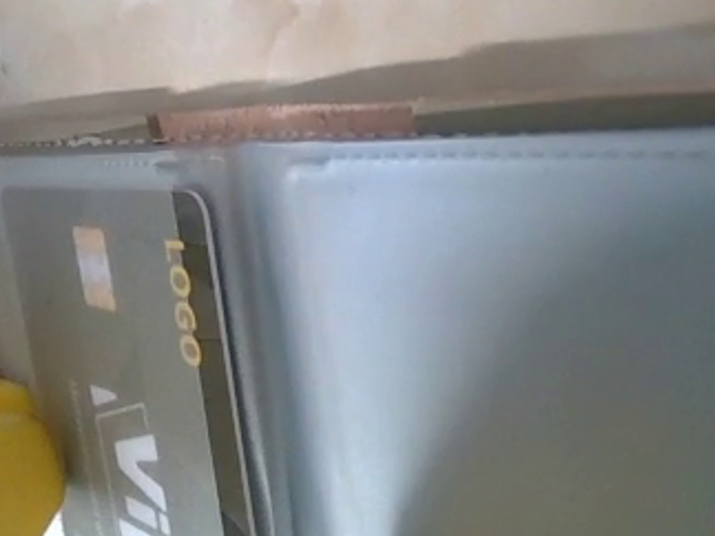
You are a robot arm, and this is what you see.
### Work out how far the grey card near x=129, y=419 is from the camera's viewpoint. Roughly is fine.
Estimated at 12 centimetres.

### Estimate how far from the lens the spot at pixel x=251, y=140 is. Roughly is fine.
It's 10 centimetres away.

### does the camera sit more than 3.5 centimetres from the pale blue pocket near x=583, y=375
Yes

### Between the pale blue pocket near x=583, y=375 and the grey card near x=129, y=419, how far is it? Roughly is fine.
Close to 7 centimetres.

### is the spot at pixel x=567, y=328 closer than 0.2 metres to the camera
Yes

